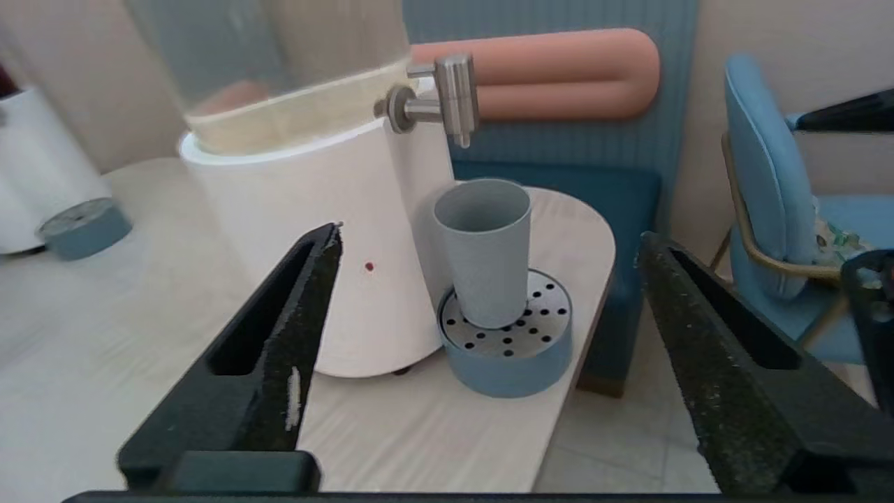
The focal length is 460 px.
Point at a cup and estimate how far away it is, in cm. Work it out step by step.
Position in the image: (482, 210)
Opposite edges: (474, 179), (514, 321)
Apparent span = √((514 - 474)² + (321 - 179)²) = 148 px
Physical span ≈ 12.6 cm
Depth = focal length × physical span / apparent span = 460 × 12.6 / 148 = 39.2 cm
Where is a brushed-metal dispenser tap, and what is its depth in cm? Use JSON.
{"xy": [451, 110], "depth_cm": 30.9}
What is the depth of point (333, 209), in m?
0.33
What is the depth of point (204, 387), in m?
0.08
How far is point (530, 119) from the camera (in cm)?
122.0
